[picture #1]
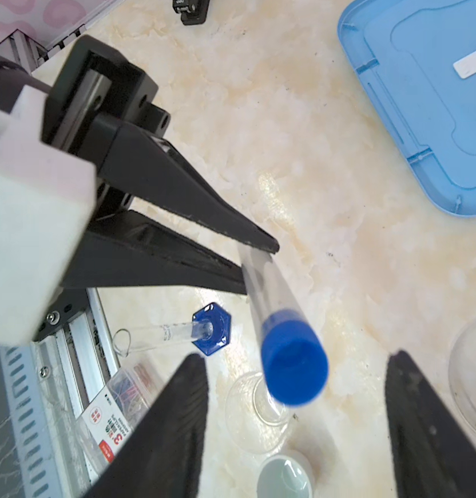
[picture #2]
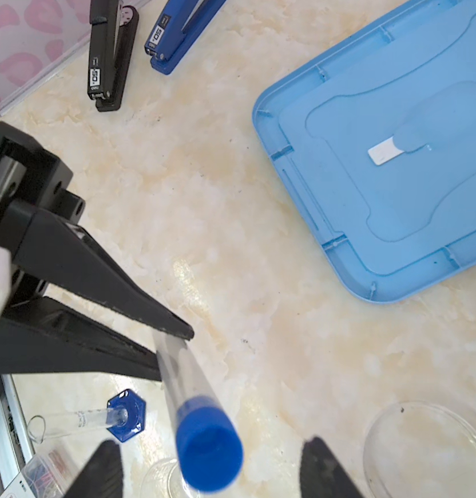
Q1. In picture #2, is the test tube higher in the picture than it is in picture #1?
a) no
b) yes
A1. a

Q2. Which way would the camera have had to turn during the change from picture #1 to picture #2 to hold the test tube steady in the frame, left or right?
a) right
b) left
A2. b

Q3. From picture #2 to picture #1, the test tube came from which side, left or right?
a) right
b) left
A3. b

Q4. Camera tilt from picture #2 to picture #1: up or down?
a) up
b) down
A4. b

